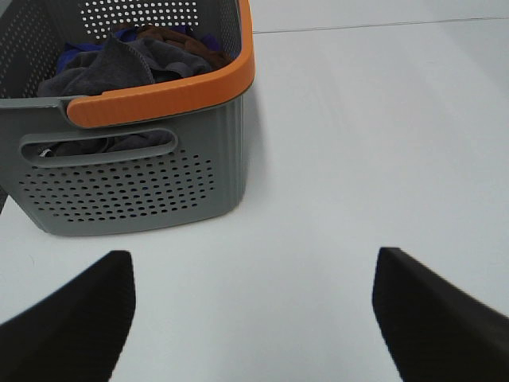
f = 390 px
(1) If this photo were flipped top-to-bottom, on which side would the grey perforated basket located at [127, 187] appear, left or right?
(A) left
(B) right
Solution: (A)
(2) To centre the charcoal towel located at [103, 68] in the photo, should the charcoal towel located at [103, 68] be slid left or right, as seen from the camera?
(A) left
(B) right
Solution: (B)
